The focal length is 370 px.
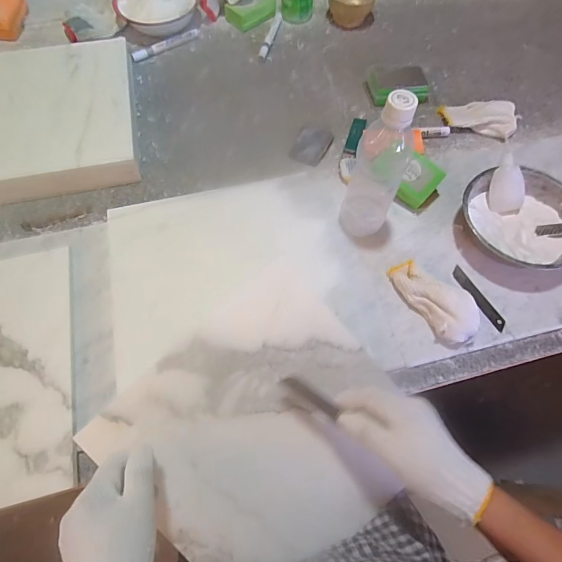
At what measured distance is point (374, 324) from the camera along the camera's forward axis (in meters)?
0.477

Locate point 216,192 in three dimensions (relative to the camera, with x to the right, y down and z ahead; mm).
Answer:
(-99, -136, 566)

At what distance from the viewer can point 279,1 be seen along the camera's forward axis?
75.8 cm

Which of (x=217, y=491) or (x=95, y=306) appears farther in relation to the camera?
(x=95, y=306)

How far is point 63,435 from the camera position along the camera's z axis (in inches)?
16.01

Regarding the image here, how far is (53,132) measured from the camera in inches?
22.85

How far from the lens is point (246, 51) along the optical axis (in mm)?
721

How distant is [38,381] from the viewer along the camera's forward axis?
428 millimetres

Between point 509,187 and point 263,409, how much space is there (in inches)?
17.91

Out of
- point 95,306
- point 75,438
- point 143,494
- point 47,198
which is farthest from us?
point 47,198

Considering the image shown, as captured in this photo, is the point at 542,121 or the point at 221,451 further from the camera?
the point at 542,121

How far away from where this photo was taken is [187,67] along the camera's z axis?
698 mm

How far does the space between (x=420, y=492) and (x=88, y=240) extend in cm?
49.6

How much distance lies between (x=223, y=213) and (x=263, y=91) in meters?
0.285

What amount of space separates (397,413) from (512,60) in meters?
0.757

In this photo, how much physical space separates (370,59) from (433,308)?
1.788 ft

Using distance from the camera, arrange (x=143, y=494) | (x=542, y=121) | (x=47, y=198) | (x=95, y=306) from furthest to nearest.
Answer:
(x=542, y=121) > (x=47, y=198) > (x=95, y=306) > (x=143, y=494)

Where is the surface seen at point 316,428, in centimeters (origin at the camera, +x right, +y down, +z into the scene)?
(4.2, 17.2, 43.3)

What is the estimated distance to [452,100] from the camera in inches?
26.28

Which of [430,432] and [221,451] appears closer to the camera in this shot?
[430,432]

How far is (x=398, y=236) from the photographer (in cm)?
53.5

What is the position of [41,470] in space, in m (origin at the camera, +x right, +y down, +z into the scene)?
(-0.252, 0.200, 0.390)

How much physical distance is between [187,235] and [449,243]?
0.375 meters
